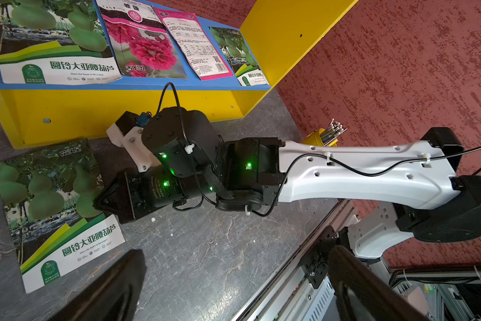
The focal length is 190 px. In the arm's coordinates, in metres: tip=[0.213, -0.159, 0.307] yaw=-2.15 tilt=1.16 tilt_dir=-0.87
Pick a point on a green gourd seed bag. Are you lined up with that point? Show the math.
Green gourd seed bag: pixel (52, 203)
Spot straight below the gripper: (131, 279)
Gap right in the picture ≈ -0.135 m
Gap up in the picture ≈ 0.087 m
Picture right, in the arm's axes = (cos(yaw), sin(yaw)) = (cos(-2.15), sin(-2.15)) = (-0.547, -0.837)
Picture up, in the arm's axes = (-sin(yaw), cos(yaw)) = (0.837, -0.547)
Move = gap right · picture right + gap up · picture up = -0.135 · (-0.547, -0.837) + 0.087 · (0.837, -0.547) = (0.147, 0.065) m
New position = tip + move = (0.213, -0.159) + (0.147, 0.065) = (0.360, -0.094) m
Length of the move = √(0.147² + 0.065²) = 0.161 m
Lined up (within 0.02 m)? 0.161 ≥ 0.02, so no
